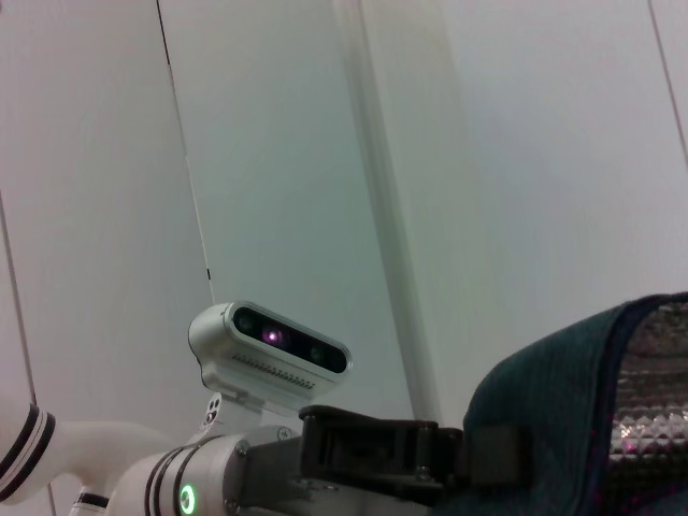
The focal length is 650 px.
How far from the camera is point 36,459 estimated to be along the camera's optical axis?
13.93 inches

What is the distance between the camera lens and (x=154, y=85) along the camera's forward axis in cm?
138.0

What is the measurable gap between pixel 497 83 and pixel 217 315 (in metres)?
0.630

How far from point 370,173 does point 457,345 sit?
436 millimetres

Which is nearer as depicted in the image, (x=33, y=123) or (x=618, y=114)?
(x=618, y=114)

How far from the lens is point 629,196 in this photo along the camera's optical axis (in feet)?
2.128

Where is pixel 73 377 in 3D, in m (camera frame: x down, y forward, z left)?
(0.237, 1.328, 0.562)

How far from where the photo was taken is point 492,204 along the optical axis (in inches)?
36.17

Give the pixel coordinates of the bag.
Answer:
(559, 431)

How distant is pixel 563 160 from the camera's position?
741 millimetres

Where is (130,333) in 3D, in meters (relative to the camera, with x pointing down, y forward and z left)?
(0.150, 1.348, 0.455)

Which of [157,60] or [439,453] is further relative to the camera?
[157,60]

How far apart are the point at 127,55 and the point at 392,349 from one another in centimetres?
83.5

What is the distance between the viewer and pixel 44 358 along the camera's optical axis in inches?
52.10

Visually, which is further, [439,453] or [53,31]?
[53,31]

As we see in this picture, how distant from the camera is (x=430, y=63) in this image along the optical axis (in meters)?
1.057

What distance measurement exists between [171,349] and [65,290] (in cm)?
24.5

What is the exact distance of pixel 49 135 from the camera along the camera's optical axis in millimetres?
1353
